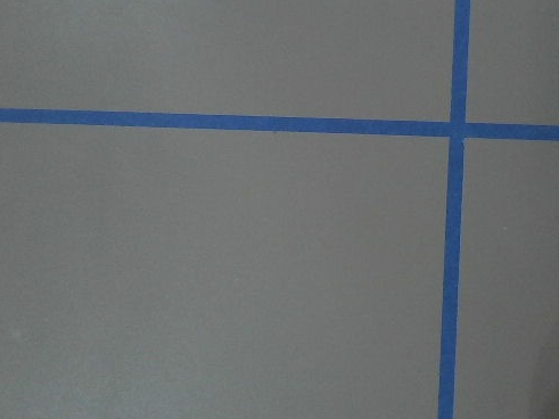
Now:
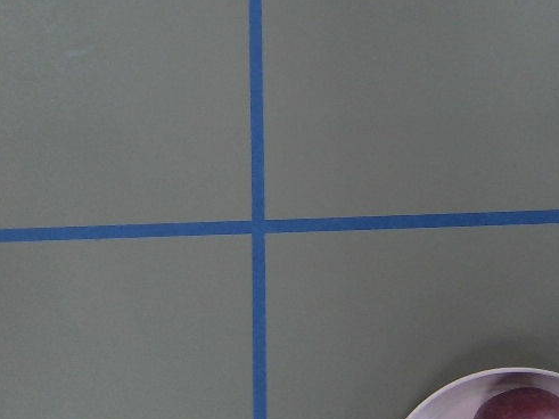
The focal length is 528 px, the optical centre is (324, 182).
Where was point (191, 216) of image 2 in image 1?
[381, 113]
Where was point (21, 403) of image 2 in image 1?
[183, 303]
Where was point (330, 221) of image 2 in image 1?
[541, 129]
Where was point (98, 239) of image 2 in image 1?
[274, 132]
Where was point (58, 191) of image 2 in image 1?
[231, 76]
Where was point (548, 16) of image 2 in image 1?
out of view
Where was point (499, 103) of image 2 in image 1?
out of view
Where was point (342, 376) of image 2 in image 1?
[540, 301]
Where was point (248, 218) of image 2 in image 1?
[447, 119]
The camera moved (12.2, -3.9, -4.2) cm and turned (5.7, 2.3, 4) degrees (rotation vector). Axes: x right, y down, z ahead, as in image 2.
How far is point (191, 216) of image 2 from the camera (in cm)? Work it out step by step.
Match in image 1: (381, 113)
Lens distortion: small
Without the rotation = (381, 113) rotated by (-5.7, -2.3, -4) degrees = (356, 163)
Parallax in x = 356 − 191 = 165 px
Pixels from centre = 356 − 324 = 32 px
Depth = (focal length × move right − pixels from centre × move ahead) ÷ parallax = (528 × 12.2 − 32 × (-4.2)) ÷ 165 = (6441.6 − (-134.4)) ÷ 165 = 6576 ÷ 165 = 39.9 cm
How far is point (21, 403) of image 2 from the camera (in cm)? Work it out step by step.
Match in image 1: (183, 303)
Lens distortion: small
Without the rotation = (183, 303) rotated by (-5.7, -2.3, -4) degrees = (167, 372)
Parallax in x = 167 − 21 = 146 px
Pixels from centre = 167 − 324 = -157 px
Depth = (focal length × move right − pixels from centre × move ahead) ÷ parallax = (528 × 12.2 − (-157) × (-4.2)) ÷ 146 = (6441.6 − 659.4) ÷ 146 = 5782.2 ÷ 146 = 39.6 cm
